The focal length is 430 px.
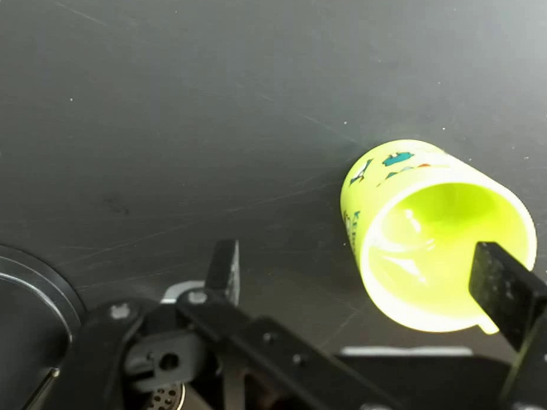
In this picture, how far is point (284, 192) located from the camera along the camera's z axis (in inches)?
12.09

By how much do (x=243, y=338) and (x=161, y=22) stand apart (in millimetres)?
237

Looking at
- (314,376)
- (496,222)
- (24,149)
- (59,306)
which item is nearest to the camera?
(314,376)

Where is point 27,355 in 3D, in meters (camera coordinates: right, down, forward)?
(-0.170, 0.104, 0.301)

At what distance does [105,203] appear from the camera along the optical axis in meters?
0.313

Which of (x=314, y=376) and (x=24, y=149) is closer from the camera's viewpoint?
(x=314, y=376)

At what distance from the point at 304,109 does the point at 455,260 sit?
0.136m

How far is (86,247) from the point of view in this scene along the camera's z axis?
325 millimetres

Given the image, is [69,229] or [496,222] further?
[69,229]

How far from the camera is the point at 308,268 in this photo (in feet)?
1.072

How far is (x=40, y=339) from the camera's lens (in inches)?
12.29

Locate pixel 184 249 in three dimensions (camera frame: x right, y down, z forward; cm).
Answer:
(-6.7, 3.3, 32.4)

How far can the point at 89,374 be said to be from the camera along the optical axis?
0.087 m

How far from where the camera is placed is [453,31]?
0.268m

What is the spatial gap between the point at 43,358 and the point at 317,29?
29.4cm

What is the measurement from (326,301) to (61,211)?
20.8cm

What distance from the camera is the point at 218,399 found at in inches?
4.16

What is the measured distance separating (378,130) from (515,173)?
10.0cm

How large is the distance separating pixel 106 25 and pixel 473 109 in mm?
240

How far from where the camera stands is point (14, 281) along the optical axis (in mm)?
322

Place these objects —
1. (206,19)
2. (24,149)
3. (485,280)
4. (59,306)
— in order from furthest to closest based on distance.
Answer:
(59,306)
(24,149)
(206,19)
(485,280)

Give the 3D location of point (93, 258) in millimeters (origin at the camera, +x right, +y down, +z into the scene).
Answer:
(-136, 40, 328)

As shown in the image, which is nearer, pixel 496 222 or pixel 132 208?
pixel 496 222
